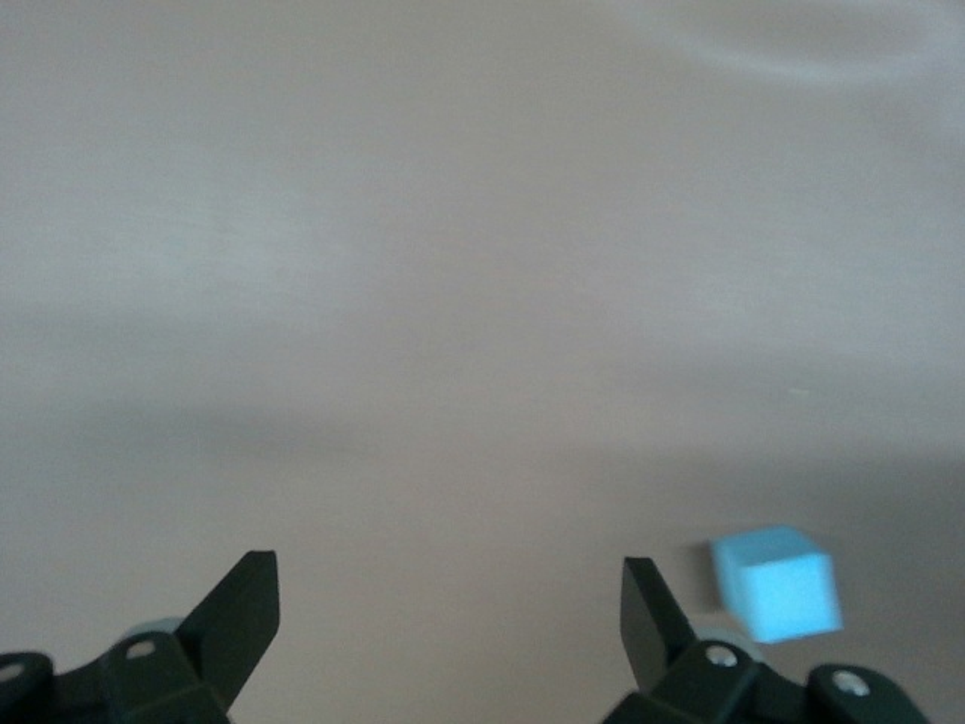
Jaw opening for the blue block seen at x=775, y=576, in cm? 8.4
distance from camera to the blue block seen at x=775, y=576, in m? 0.431
